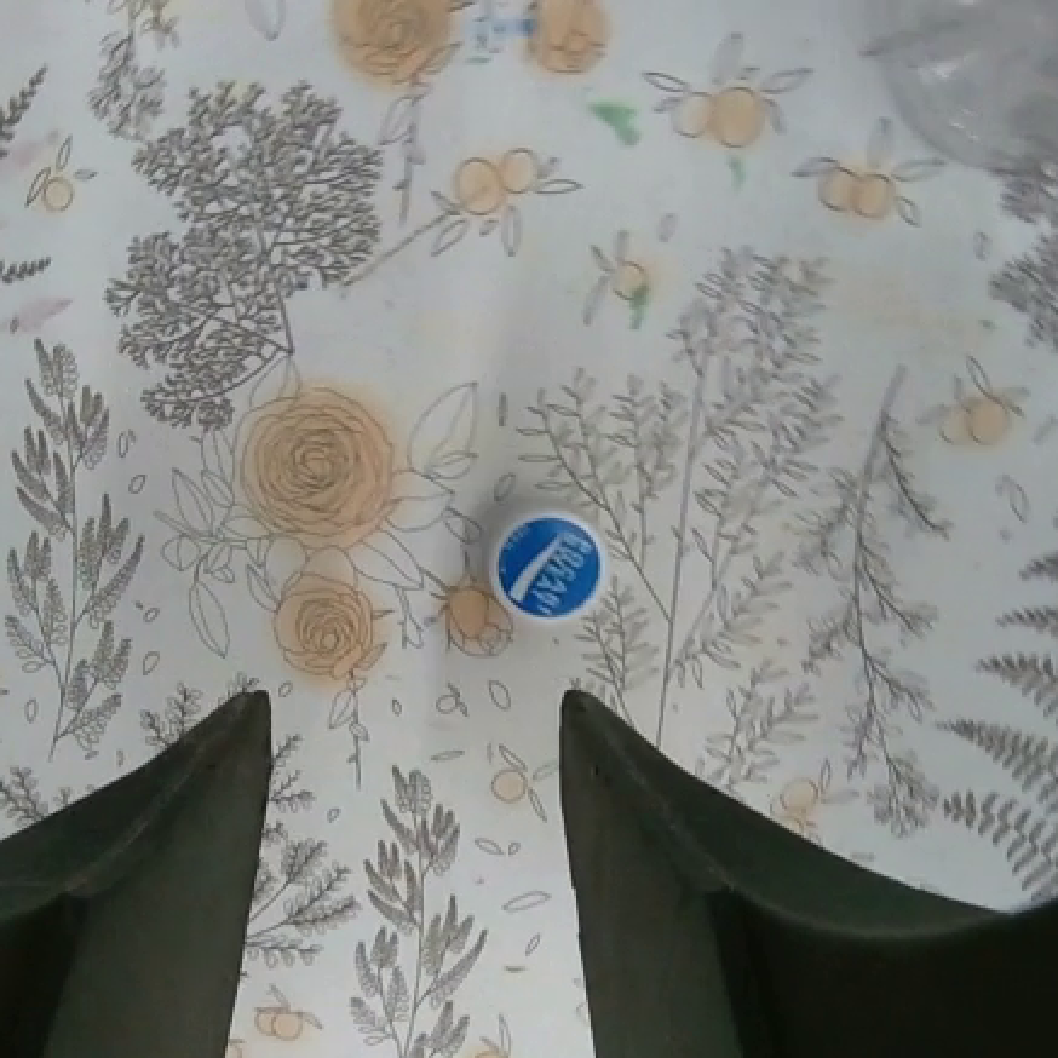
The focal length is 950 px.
Q: The blue bottle cap width (cm)? No need to be exact.
A: about 3 cm
Q: How far does the camera sit from the blue bottle cap (cm)? No need to be exact.
A: about 23 cm
